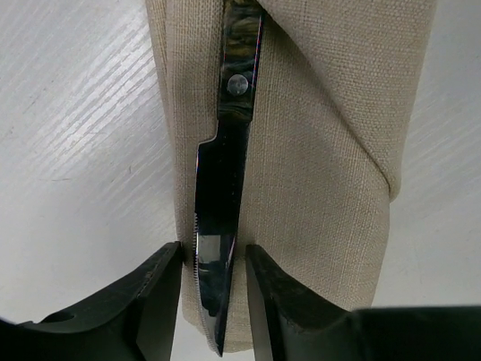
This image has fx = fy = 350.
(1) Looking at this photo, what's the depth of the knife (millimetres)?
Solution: 116
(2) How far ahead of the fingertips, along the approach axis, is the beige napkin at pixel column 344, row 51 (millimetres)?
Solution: 15
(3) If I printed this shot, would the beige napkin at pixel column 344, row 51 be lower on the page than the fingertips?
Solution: no
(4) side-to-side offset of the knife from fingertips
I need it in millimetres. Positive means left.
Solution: -4
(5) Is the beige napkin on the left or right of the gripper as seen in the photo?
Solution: right
